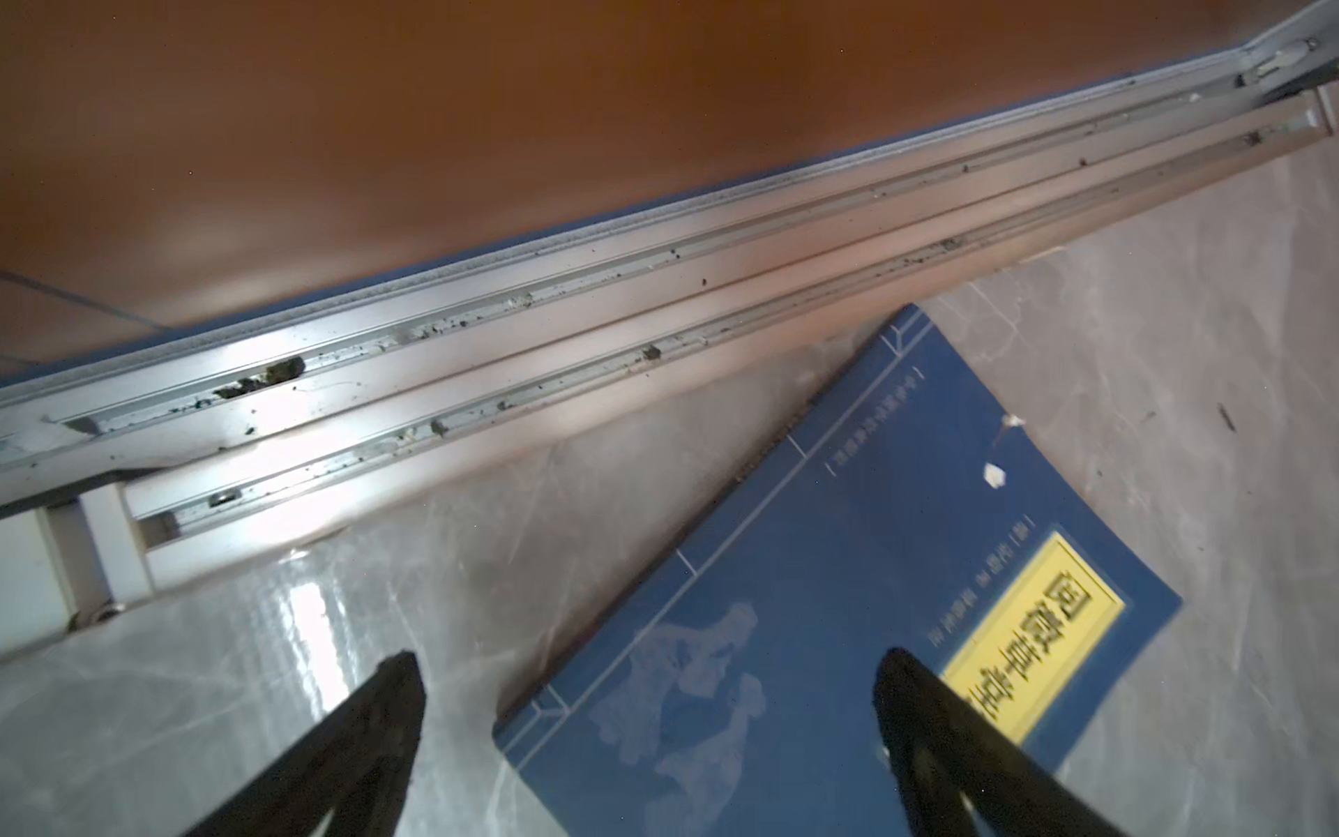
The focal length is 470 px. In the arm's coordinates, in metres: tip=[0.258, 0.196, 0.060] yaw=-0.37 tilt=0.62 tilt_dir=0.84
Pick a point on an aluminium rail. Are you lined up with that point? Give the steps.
Aluminium rail: at (508, 326)
Where the gripper would land if lowered straight down: (611, 615)
Offset right in the image ~ -0.032 m
Offset up in the image ~ 0.084 m
Image right, in the arm's axes = (cos(yaw), sin(yaw)) = (cos(-0.37), sin(-0.37)) = (0.932, -0.362)
Image up, in the arm's axes = (-sin(yaw), cos(yaw)) = (0.362, 0.932)
Move = offset right * image right + offset up * image up = -0.032 * (0.932, -0.362) + 0.084 * (0.362, 0.932) = (0.001, 0.090) m
Goal = tip + move = (0.258, 0.196) + (0.001, 0.090) = (0.259, 0.286) m
Length of the move = sqrt(0.001**2 + 0.090**2) = 0.090 m
Lined up (within 0.02 m)? 0.090 >= 0.02, so no
